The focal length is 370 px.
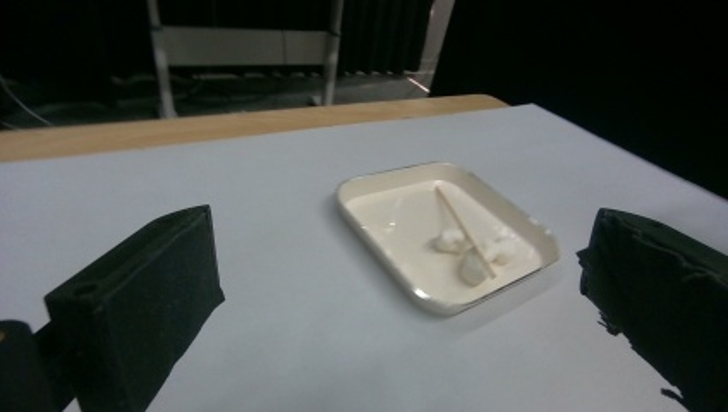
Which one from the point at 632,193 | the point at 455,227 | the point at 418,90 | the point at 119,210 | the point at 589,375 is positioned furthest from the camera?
the point at 418,90

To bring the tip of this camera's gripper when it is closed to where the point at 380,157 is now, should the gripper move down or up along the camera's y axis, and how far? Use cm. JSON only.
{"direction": "up", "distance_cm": 6.1}

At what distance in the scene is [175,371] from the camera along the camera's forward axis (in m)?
0.192

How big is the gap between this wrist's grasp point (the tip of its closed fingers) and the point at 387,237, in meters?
0.190

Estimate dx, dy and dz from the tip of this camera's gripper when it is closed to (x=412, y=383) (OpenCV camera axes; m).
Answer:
(0.018, 0.092, 0.095)

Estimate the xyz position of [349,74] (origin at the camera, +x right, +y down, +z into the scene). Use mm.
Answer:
(-91, -815, 2302)

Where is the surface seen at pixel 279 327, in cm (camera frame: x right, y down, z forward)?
(-5.1, 7.2, 22.3)

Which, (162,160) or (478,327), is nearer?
(478,327)

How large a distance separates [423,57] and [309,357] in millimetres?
2613

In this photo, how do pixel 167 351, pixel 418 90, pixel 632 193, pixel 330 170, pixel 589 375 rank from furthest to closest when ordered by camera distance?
pixel 418 90 → pixel 632 193 → pixel 330 170 → pixel 589 375 → pixel 167 351

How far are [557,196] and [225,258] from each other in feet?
1.122

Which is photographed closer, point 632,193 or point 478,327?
point 478,327

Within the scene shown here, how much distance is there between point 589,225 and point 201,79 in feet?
6.533

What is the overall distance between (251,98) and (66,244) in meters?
1.793

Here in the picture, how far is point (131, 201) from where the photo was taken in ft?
0.943

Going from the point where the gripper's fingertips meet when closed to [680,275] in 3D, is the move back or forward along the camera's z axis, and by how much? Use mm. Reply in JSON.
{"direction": "back", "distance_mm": 50}

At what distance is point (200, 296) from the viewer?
0.078 metres

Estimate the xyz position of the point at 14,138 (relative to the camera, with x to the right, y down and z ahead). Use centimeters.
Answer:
(-33.9, -6.6, 35.9)

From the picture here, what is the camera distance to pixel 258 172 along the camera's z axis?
0.348 m

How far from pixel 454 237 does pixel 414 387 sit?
0.120 m

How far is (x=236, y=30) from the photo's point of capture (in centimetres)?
154.7

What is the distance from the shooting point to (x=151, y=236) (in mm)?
71

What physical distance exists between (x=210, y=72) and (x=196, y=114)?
36.5 cm

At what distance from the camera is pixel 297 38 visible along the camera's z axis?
1681 mm

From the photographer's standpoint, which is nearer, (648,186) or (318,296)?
(318,296)

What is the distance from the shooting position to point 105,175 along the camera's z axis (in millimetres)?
306

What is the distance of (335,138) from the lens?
42.7 cm
